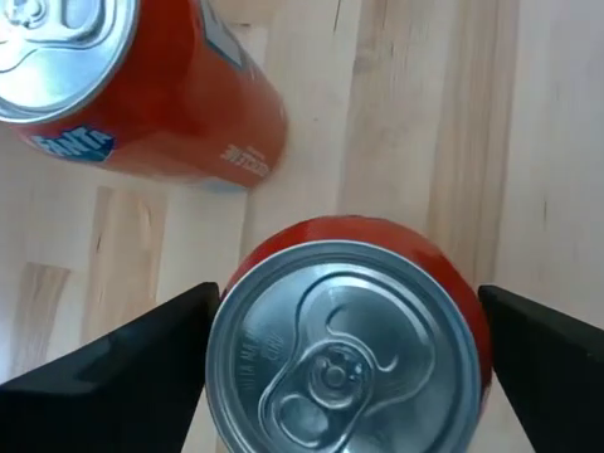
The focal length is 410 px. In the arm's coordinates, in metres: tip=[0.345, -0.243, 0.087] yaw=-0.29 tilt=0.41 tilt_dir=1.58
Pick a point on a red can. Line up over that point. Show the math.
Red can: at (345, 352)
Where the gripper would land: (349, 301)
Offset right in the image ≈ 0.001 m
Offset up in the image ≈ -0.007 m
Image right, in the arm's axes = (cos(yaw), sin(yaw)) = (cos(-0.29), sin(-0.29)) = (0.958, -0.286)
Image up, in the arm's axes = (-sin(yaw), cos(yaw)) = (0.286, 0.958)
Move = offset right × image right + offset up × image up = 0.001 × (0.958, -0.286) + (-0.007) × (0.286, 0.958) = (-0.001, -0.007) m
New position = tip + move = (0.345, -0.243) + (-0.001, -0.007) = (0.344, -0.250) m
Distance to move = √((-0.001)² + (-0.007)²) = 0.007 m
Lined up already (within 0.02 m)? 0.007 < 0.02, so yes
